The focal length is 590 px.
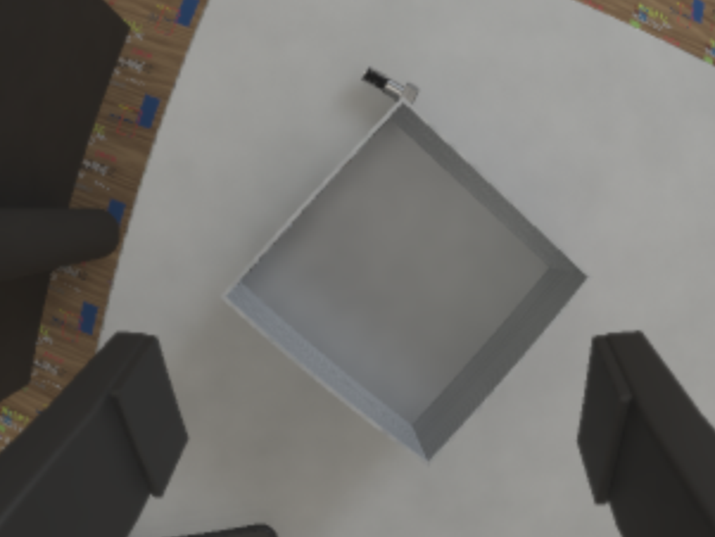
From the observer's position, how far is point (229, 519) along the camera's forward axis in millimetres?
368

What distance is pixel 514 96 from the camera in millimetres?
350

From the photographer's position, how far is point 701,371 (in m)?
0.38

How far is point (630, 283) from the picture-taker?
0.37 meters

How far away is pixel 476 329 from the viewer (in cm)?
36.0

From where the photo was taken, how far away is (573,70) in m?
0.35

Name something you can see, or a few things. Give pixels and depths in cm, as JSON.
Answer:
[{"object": "bin", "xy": [409, 283], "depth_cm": 35.5}, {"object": "bolt", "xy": [390, 86], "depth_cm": 33.2}]

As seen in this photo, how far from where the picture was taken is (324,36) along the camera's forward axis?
33.9 centimetres
